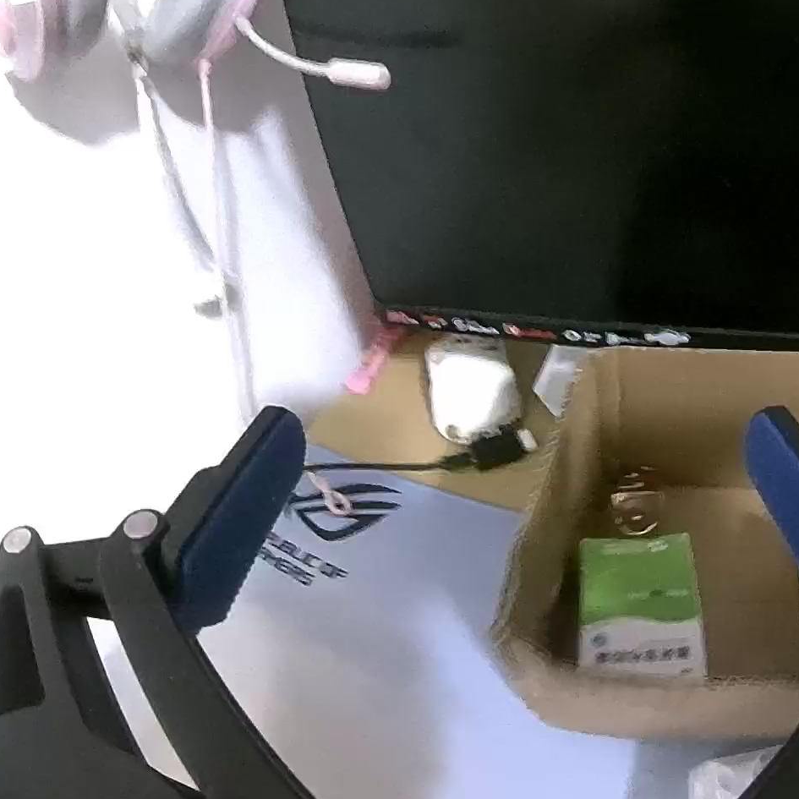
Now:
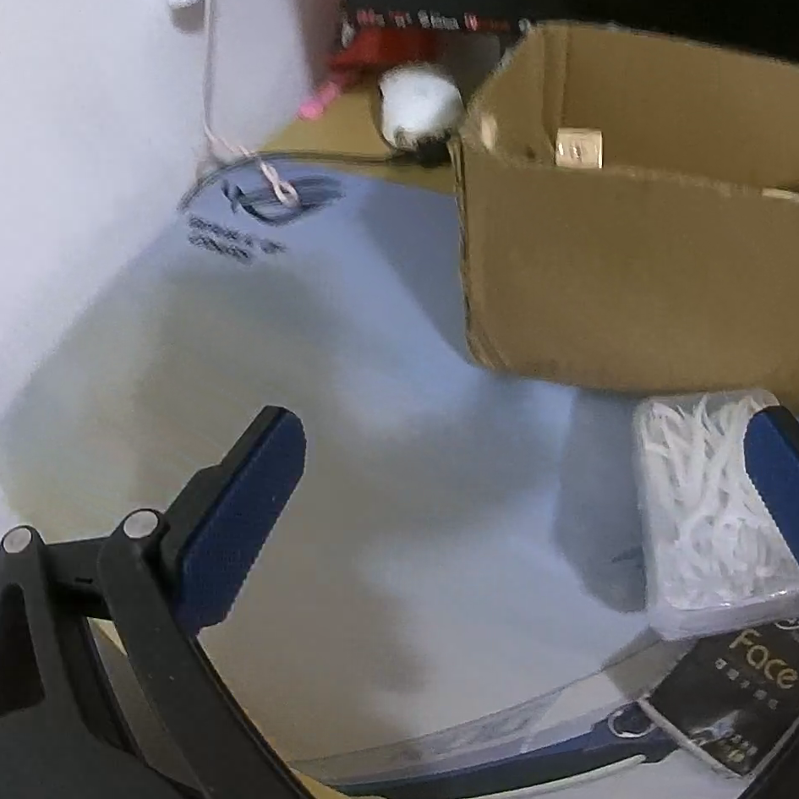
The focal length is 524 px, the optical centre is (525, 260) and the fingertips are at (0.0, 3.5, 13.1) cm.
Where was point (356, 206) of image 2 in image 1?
[412, 519]
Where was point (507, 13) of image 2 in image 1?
[550, 322]
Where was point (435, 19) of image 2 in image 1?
[472, 326]
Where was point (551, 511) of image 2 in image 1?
out of view
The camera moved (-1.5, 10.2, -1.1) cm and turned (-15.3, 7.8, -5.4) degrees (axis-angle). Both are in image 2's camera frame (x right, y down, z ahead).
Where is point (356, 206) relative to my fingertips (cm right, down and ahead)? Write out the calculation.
In image 1: (412, 519)
Lens distortion: too large to triangulate
Depth ~ 30.6 cm
Right of the camera ~ -10.3 cm
Down from the camera ~ -3.3 cm
Offset = (right, down, depth) - fingertips = (-10.3, -3.3, 30.6) - (0.0, 3.5, 13.1) = (-10.3, -6.8, 17.5) cm
Is that point where the fingertips would close? no
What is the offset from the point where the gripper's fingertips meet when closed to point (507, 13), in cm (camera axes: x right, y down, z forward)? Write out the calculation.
In image 1: (550, 322)
Lens distortion: too large to triangulate
Depth ~ 28.2 cm
Right of the camera ~ -1.0 cm
Down from the camera ~ -14.5 cm
Offset = (right, down, depth) - fingertips = (-1.0, -14.5, 28.2) - (0.0, 3.5, 13.1) = (-1.0, -18.0, 15.1) cm
Is that point where the fingertips would close? no
